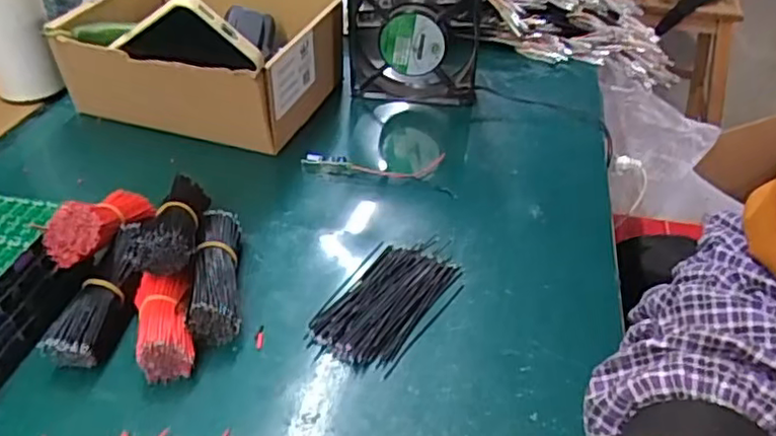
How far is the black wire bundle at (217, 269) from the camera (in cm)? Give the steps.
Edges: (214, 209), (214, 347)
Real size ≈ 9.2 cm
Size in pixels = 347 - 209 = 138 px
Focal length ≈ 660 px
Distance = focal length × real size / size in pixels = 660 × 9.2 / 138 = 44.0 cm
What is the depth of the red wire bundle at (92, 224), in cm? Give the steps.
Edges: (48, 255), (142, 194)
Real size ≈ 7.7 cm
Size in pixels = √((142 - 48)² + (255 - 194)²) = 112 px
Distance = focal length × real size / size in pixels = 660 × 7.7 / 112 = 45.4 cm
